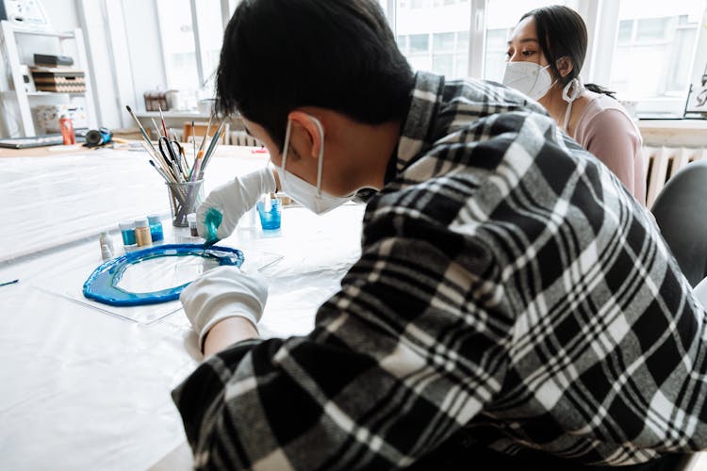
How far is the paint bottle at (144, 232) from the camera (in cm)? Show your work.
Endpoints: (140, 219), (144, 246)
Real size ≈ 6.2 cm
Size in the image = √((144 - 140)² + (246 - 219)²) = 27 px
Focal length ≈ 460 px
Depth = focal length × real size / size in the image = 460 × 6.2 / 27 = 105.6 cm
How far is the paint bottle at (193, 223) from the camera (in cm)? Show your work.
Endpoints: (191, 213), (194, 237)
Real size ≈ 5.6 cm
Size in the image = √((194 - 191)² + (237 - 213)²) = 24 px
Depth = focal length × real size / size in the image = 460 × 5.6 / 24 = 107.3 cm
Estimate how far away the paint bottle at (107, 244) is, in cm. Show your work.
Endpoints: (104, 231), (108, 260)
Real size ≈ 5.8 cm
Size in the image = √((108 - 104)² + (260 - 231)²) = 29 px
Depth = focal length × real size / size in the image = 460 × 5.8 / 29 = 92.0 cm
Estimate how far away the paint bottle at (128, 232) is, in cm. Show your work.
Endpoints: (126, 221), (129, 247)
Real size ≈ 5.6 cm
Size in the image = √((129 - 126)² + (247 - 221)²) = 26 px
Depth = focal length × real size / size in the image = 460 × 5.6 / 26 = 99.1 cm
